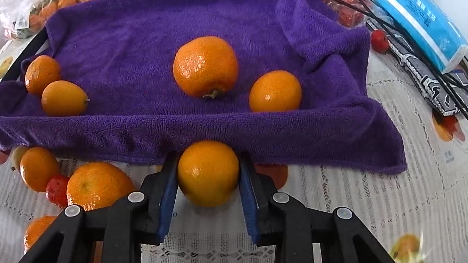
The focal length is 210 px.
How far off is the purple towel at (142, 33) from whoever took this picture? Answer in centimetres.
Approximately 21.9 centimetres
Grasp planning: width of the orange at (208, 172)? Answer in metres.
Approximately 0.030 metres
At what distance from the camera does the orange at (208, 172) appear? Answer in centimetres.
Approximately 9.5 centimetres
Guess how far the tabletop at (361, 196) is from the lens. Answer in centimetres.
Approximately 10.1 centimetres
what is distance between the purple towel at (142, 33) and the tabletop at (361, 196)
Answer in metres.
Approximately 0.248 metres
